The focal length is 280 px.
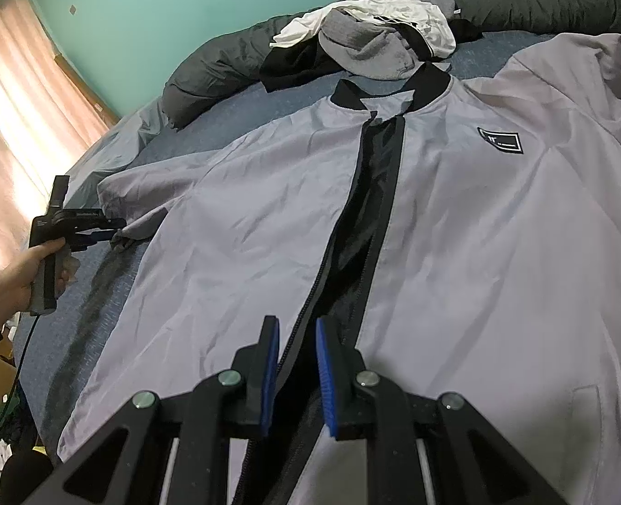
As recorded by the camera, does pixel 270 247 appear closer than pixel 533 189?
No

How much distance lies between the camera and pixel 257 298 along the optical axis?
0.202 meters

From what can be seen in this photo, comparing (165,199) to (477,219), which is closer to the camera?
(477,219)

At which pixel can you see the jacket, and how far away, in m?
(458, 235), 0.173 m

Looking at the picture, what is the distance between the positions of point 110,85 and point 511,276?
210.6 cm

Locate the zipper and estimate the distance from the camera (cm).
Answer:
[319,277], 19.1 cm

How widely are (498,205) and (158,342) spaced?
11.86 inches

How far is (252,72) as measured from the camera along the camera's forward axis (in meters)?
0.737

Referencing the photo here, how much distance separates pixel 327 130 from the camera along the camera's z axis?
317mm

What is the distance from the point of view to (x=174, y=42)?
3.205ft

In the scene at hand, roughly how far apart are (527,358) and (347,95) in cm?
37.1

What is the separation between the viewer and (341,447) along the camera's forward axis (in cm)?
12.1

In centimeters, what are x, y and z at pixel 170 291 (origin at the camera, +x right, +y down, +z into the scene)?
(-14.1, 3.9, 25.8)

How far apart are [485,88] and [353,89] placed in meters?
0.193

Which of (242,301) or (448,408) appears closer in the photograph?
(448,408)

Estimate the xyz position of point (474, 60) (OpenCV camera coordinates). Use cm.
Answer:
(31.3, -35.9, 36.6)

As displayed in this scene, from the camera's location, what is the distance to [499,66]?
1.045 ft

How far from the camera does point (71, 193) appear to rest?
2.507ft

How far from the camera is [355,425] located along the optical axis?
0.067 meters
